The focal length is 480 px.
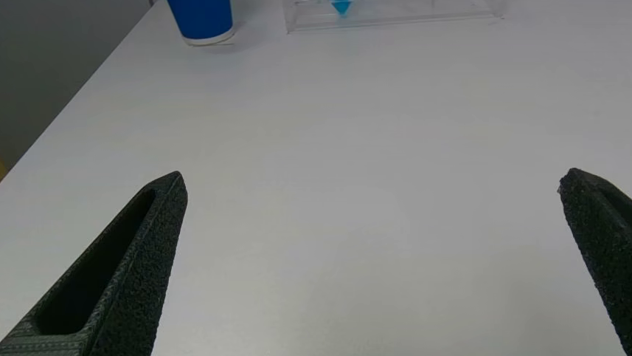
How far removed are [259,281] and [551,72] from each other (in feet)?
1.04

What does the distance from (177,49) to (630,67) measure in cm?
45.2

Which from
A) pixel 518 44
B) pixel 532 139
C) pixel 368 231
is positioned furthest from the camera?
pixel 518 44

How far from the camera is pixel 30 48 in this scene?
2.724ft

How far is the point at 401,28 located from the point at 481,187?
0.891 feet

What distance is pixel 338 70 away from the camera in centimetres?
45.6

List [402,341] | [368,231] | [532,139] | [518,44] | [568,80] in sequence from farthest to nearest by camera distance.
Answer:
1. [518,44]
2. [568,80]
3. [532,139]
4. [368,231]
5. [402,341]

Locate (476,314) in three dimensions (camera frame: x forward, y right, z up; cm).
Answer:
(23.5, 8.2, -6.9)

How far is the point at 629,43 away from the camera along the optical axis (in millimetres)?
438

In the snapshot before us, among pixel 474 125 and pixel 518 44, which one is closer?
pixel 474 125

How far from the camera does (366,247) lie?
0.917 feet

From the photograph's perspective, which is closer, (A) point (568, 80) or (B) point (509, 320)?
(B) point (509, 320)

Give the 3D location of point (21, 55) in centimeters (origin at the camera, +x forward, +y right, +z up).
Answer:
(84.2, -50.0, 20.8)

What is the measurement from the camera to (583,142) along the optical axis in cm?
33.2

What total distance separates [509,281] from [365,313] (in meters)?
0.08

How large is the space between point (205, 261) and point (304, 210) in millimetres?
70

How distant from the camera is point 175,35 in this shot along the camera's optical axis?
22.62 inches

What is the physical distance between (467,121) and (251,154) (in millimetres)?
169

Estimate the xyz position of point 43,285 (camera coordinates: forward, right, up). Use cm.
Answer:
(29.0, -16.3, -6.5)

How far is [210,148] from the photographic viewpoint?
14.96 inches

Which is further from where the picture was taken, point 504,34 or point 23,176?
point 504,34

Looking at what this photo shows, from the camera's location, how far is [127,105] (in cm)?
45.1

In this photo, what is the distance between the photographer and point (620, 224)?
0.09m
